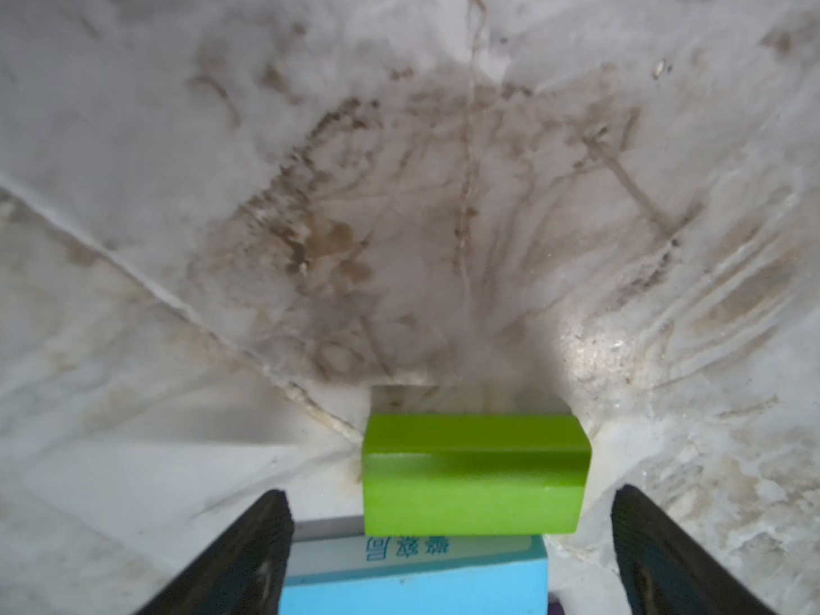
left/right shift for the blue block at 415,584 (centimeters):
1.1 to the left
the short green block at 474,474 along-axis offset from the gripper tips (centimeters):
0.6
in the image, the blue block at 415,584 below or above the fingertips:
below
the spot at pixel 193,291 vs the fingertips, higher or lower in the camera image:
higher
